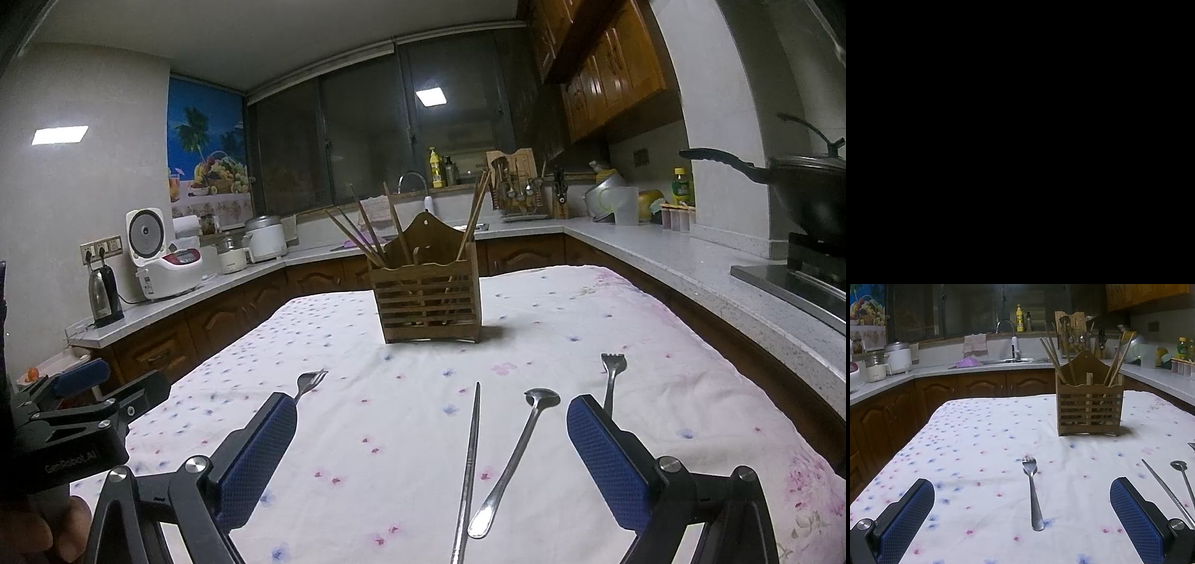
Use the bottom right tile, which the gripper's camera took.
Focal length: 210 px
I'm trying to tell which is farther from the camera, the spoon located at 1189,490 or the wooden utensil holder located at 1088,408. The wooden utensil holder
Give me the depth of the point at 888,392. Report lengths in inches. 45.5 inches
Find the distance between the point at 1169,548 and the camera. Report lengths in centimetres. 5.3 centimetres
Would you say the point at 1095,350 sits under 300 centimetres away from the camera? Yes
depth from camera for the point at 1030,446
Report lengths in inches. 16.8 inches
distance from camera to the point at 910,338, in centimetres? 199.8 centimetres
